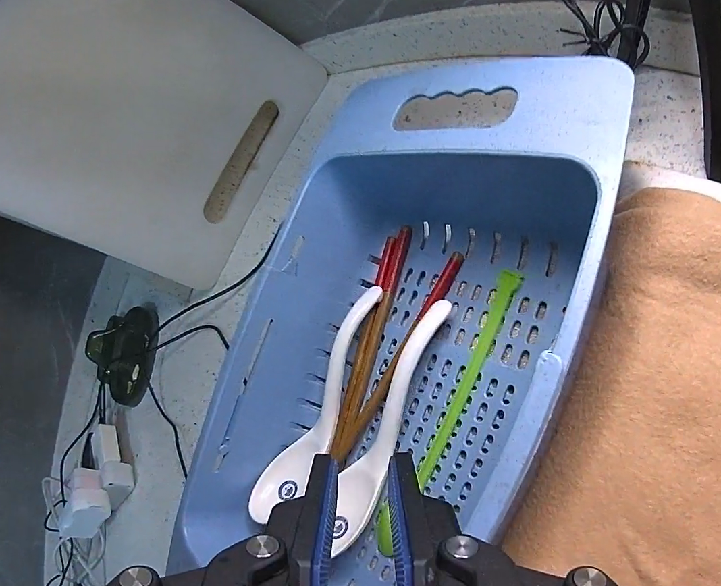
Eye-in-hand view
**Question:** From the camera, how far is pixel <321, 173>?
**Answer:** 24.9 centimetres.

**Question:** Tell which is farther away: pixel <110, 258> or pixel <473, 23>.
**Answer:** Pixel <110, 258>.

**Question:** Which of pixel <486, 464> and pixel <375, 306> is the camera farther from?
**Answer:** Pixel <375, 306>.

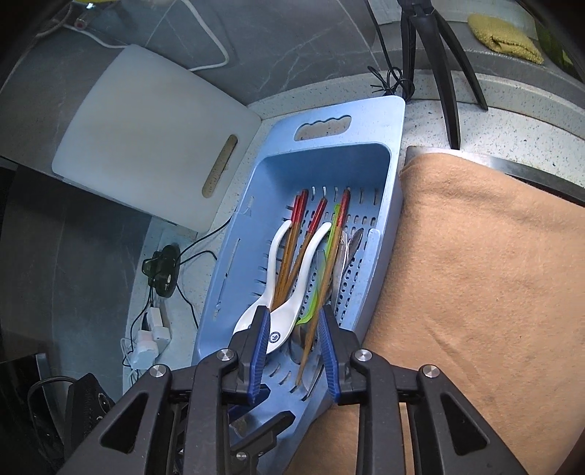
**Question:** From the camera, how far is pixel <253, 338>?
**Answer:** 9.4 centimetres.

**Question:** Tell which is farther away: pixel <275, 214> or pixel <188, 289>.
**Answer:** Pixel <188, 289>.

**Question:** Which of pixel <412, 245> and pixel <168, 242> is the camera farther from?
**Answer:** Pixel <168, 242>.

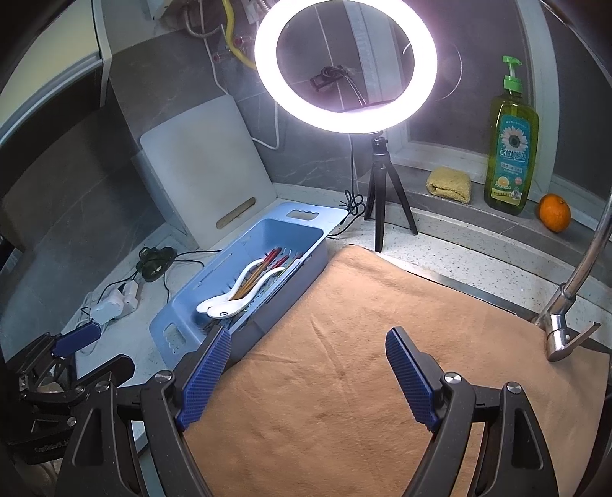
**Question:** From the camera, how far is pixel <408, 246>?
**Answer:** 44.0 centimetres.

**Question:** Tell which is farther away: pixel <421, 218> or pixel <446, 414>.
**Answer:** Pixel <421, 218>.

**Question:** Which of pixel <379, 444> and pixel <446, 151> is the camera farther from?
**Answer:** Pixel <446, 151>.

